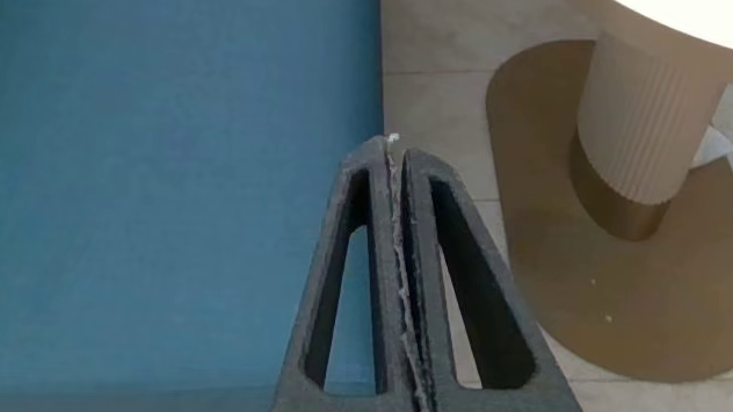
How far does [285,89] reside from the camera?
766 mm

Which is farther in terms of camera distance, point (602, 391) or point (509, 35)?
point (509, 35)

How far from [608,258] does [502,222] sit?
0.170 metres

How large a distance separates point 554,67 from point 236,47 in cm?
83.5

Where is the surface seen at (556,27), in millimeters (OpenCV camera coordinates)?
(379, -363, 1559)

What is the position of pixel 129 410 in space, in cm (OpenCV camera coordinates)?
(-18.7, 16.0, 58.3)

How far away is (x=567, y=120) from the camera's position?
1388 millimetres

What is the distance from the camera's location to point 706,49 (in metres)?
0.373

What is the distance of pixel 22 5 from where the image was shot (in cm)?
88.2

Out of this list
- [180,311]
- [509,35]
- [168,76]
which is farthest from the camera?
[509,35]

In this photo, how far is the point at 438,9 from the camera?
1606 mm

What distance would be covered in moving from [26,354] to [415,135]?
2.963 ft

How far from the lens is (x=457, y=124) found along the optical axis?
54.65 inches

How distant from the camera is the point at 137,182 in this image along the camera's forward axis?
27.14 inches

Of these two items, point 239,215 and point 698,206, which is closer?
point 239,215

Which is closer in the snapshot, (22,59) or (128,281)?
(128,281)

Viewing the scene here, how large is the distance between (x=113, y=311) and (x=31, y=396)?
0.285 ft

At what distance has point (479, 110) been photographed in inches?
55.47

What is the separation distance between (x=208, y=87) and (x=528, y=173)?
2.297ft

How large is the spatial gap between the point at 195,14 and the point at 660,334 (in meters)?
0.783

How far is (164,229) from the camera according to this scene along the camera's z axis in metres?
0.653

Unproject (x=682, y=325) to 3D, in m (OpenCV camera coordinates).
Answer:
(0.453, 0.172, 1.125)

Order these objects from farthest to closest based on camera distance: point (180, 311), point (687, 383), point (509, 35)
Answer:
point (509, 35) → point (687, 383) → point (180, 311)
